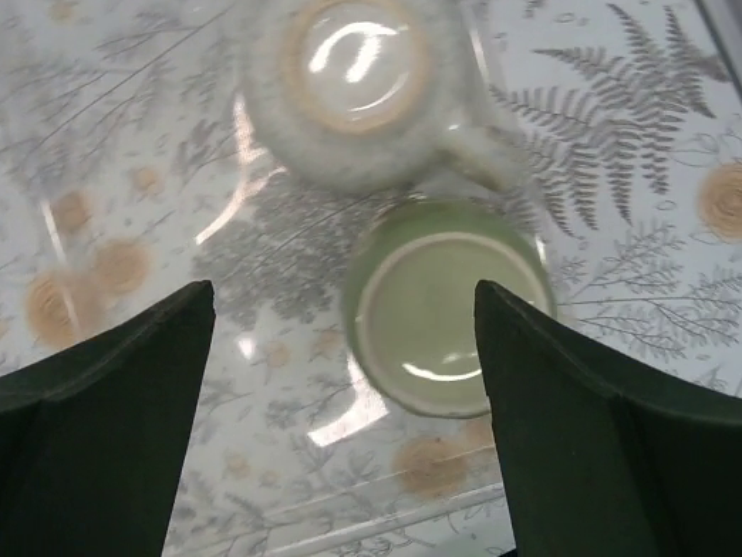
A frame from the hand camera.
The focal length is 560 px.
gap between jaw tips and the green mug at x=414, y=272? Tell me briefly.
Measured at the fingertips, my distance to the green mug at x=414, y=272 is 60 mm.
